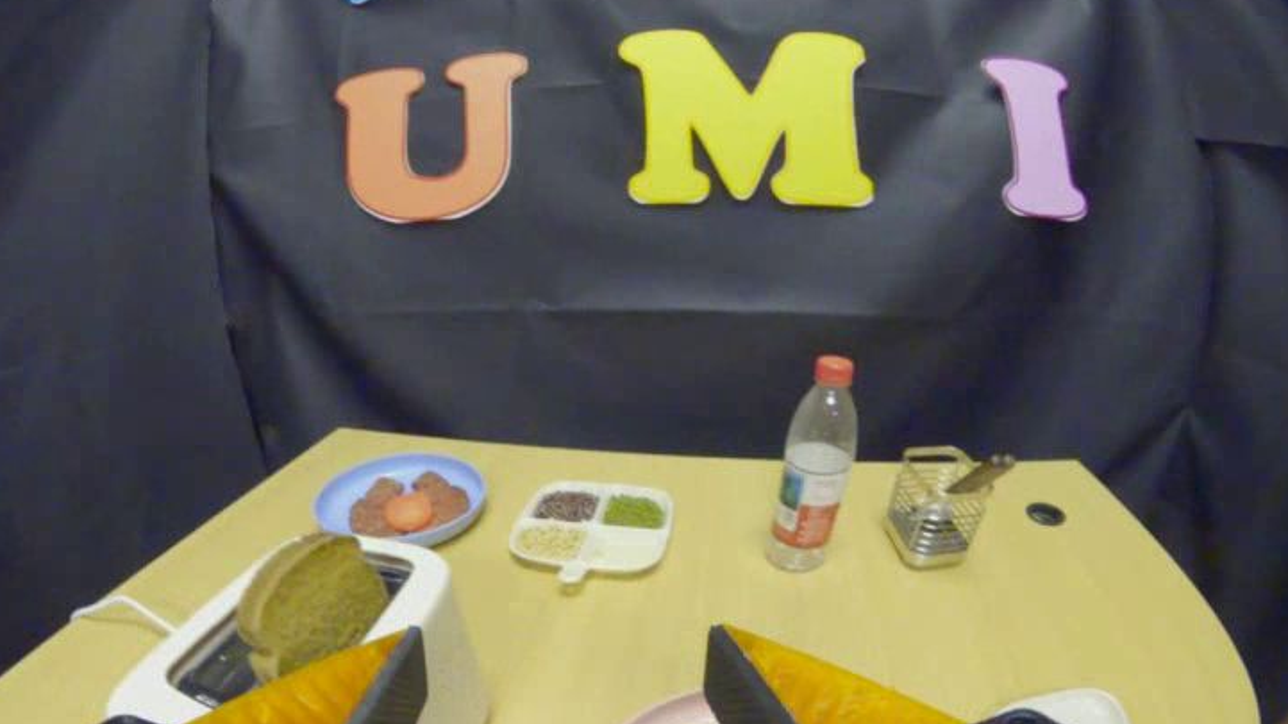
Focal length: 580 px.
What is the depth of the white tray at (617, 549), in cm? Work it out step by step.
Real size: about 15.7 cm
Edge pixels: (510, 533), (669, 533)
Size in the image = 669 - 510 = 159 px
Distance from the camera = focal length * real size / size in the image = 580 * 15.7 / 159 = 57.3 cm
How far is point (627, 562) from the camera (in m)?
0.505
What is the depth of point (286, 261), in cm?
83.6
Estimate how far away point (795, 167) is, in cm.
72.5
